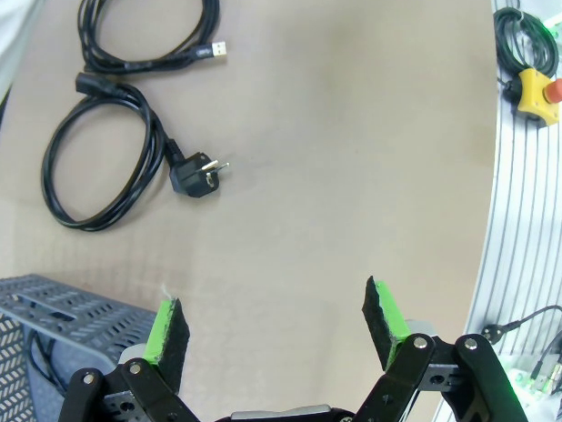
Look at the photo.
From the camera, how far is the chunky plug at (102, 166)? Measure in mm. 308
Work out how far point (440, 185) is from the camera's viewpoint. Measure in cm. 30.5
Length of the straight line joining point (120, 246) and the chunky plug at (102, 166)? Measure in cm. 8.5
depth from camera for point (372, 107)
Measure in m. 0.306
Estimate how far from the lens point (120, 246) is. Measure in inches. 12.1
